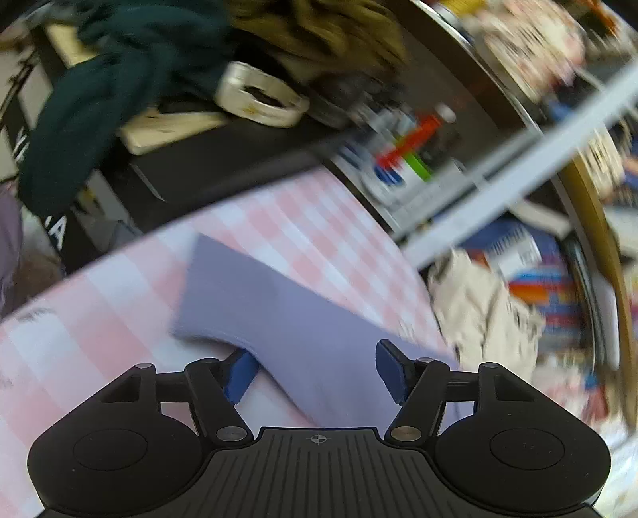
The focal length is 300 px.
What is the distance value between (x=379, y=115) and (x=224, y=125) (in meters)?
0.387

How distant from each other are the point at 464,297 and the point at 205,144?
38.2 centimetres

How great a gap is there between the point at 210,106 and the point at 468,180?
15.11 inches

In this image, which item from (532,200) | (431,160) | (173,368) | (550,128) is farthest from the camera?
(431,160)

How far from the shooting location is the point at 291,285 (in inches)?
8.50

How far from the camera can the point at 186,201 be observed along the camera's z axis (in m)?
0.183

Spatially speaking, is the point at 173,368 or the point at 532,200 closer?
the point at 173,368

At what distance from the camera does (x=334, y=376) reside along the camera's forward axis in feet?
0.641

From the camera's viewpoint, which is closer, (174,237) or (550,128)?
(174,237)

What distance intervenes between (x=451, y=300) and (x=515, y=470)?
1.253ft

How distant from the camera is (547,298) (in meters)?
0.466

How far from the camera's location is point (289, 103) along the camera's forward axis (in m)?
0.270

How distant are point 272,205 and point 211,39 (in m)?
0.166

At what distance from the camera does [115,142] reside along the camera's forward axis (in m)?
0.156

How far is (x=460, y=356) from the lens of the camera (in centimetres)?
38.6

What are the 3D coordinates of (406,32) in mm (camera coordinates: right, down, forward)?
(199, -560, 496)

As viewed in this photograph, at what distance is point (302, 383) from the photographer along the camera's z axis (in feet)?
0.567

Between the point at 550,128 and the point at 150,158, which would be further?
the point at 550,128

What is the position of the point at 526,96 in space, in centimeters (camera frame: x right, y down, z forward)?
(29.1, -25.2, 28.6)

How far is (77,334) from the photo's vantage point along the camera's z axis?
0.097 meters

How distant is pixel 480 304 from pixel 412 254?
132 millimetres

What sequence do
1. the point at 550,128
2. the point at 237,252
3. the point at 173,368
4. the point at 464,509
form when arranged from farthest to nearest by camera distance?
the point at 550,128, the point at 237,252, the point at 173,368, the point at 464,509

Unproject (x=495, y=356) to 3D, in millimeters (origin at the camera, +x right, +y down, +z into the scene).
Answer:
(290, 135, 420)
